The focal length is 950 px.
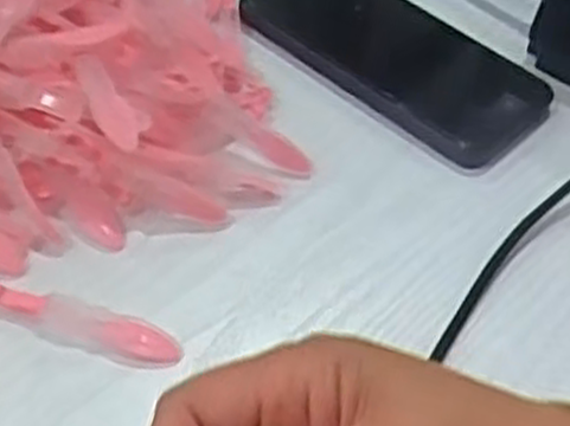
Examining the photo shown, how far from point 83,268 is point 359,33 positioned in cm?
20.4

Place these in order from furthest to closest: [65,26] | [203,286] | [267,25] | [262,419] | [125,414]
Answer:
[267,25] → [65,26] → [203,286] → [125,414] → [262,419]

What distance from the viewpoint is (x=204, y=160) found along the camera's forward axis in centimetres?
41.5

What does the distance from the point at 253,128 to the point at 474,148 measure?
0.352 ft

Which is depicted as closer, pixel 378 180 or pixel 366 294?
pixel 366 294

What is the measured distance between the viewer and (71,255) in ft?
1.283

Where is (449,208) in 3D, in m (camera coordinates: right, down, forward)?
(0.074, -0.002, 0.429)

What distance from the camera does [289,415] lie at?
0.791ft

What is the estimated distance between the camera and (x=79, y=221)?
0.400 meters

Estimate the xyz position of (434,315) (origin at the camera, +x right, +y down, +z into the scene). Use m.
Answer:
(0.060, 0.041, 0.387)

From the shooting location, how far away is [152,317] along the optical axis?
37.3cm

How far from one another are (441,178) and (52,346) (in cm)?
19.3

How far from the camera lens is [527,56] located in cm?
50.6

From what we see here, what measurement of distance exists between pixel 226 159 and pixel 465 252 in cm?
11.5

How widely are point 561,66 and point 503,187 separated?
0.295ft

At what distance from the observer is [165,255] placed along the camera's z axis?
1.299ft

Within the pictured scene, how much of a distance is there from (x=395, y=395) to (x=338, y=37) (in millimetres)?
293

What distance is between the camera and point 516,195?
43.9cm

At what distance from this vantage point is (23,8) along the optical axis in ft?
1.417

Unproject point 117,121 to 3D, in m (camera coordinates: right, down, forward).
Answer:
(-0.070, -0.038, 0.393)

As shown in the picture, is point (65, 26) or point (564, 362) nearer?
point (564, 362)

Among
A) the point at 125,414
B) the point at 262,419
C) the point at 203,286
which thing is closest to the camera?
the point at 262,419

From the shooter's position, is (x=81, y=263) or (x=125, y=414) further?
(x=81, y=263)
